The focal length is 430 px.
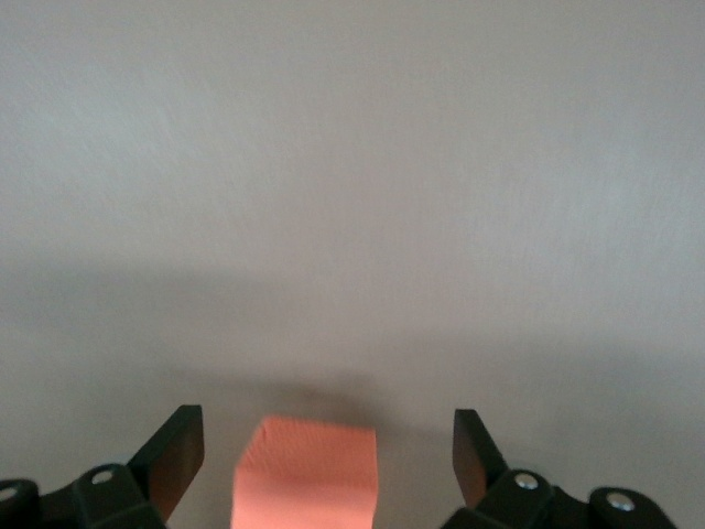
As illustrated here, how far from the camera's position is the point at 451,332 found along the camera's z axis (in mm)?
222

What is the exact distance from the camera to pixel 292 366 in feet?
0.739

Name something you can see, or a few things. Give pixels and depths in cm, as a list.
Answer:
- orange block (308, 473): 17.0 cm

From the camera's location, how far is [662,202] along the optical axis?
0.217 m

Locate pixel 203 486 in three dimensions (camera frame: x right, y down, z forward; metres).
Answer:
(-0.083, 0.118, 0.230)

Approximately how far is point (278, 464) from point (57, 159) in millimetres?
191

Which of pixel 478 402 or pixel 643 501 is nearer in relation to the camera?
pixel 643 501

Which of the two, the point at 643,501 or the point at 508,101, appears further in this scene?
the point at 508,101

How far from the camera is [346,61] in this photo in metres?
0.215

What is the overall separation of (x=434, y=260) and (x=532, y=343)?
67 mm

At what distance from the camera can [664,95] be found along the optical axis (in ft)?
0.699

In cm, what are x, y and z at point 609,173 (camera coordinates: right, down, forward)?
(13.0, -4.9, 21.6)

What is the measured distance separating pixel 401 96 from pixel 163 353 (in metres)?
0.182

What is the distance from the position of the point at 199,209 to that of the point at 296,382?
10.4 centimetres

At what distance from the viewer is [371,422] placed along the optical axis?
8.89 inches

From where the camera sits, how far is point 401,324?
0.223 meters

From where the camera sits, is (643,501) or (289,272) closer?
(643,501)

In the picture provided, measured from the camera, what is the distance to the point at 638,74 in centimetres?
21.3
